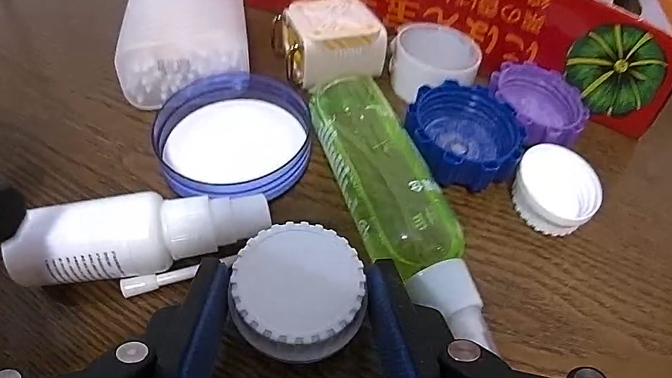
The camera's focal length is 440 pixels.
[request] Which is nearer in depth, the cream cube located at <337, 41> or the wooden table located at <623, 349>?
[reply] wooden table
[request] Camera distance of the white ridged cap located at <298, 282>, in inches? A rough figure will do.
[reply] 4
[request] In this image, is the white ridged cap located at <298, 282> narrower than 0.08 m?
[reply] yes
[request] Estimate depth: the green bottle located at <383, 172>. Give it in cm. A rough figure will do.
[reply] 15
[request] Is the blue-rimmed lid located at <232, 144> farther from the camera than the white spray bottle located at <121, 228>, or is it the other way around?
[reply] blue-rimmed lid
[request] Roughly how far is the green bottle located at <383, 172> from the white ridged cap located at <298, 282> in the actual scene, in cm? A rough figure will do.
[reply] 5
